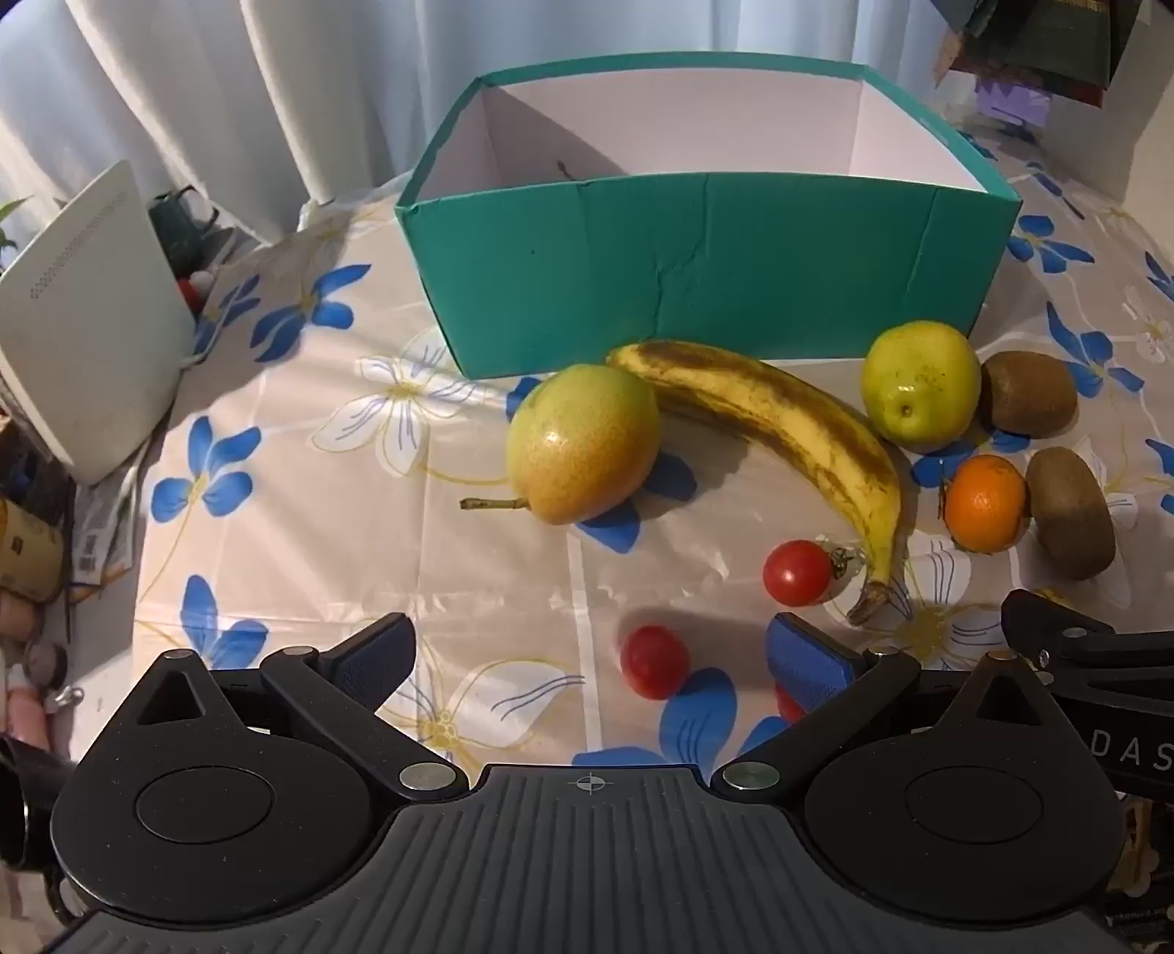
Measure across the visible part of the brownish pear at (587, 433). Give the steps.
Actual size ~ 6.5 cm
Endpoints: (537, 517), (625, 371)
Size in the image = sqrt((625 - 537)**2 + (517 - 371)**2) = 170 px
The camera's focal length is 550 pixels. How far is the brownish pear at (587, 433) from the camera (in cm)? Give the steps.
Depth = focal length * actual size / size in the image = 550 * 6.5 / 170 = 21.0 cm
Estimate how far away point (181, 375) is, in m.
0.34
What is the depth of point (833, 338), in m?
0.25
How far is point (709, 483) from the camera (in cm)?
23.5
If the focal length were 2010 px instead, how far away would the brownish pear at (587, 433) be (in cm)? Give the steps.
Depth = focal length * actual size / size in the image = 2010 * 6.5 / 170 = 76.9 cm
